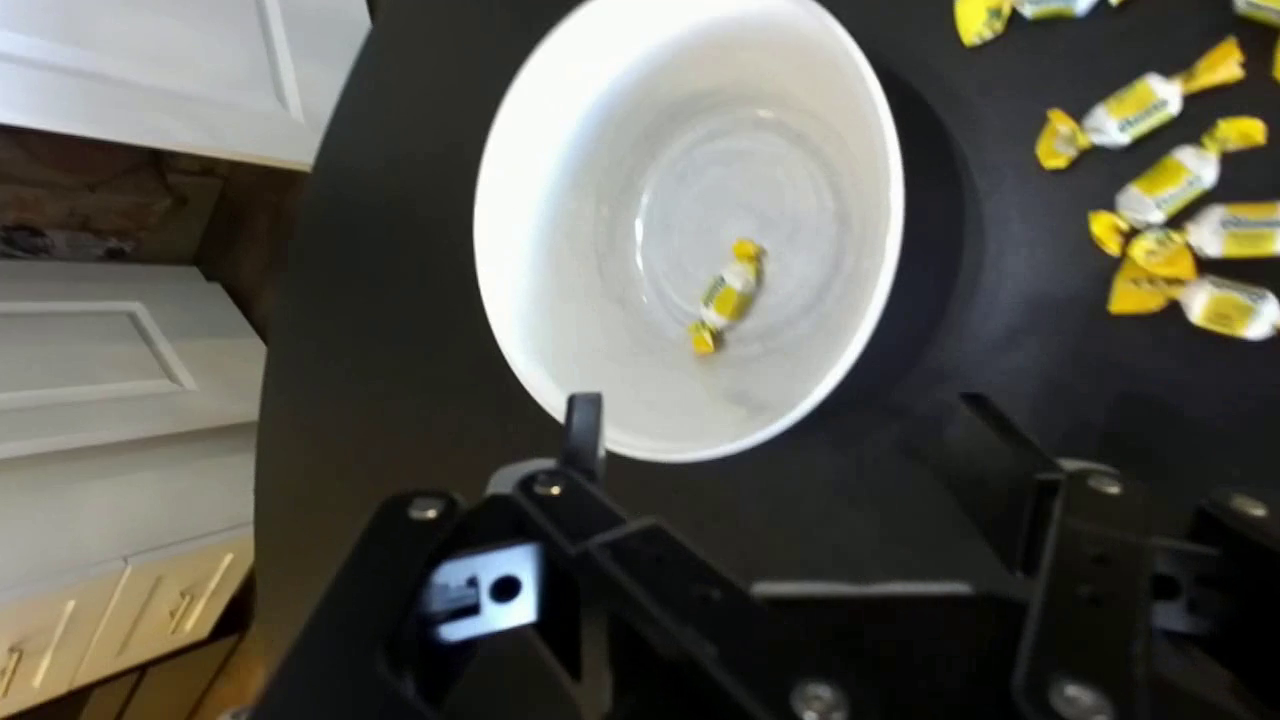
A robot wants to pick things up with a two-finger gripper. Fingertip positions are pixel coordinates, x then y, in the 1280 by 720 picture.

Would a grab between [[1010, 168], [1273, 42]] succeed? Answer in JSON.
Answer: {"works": true}

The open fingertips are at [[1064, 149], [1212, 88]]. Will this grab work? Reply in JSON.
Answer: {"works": false, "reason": "too_narrow"}

